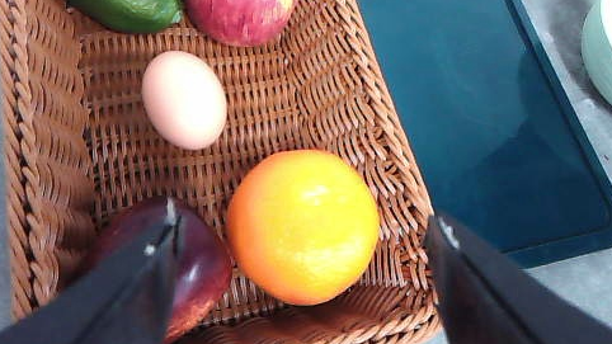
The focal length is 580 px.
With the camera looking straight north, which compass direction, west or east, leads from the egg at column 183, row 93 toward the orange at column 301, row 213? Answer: east
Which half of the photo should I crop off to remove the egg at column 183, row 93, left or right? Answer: left
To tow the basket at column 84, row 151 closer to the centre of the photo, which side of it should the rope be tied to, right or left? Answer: right
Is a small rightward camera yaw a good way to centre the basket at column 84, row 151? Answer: no
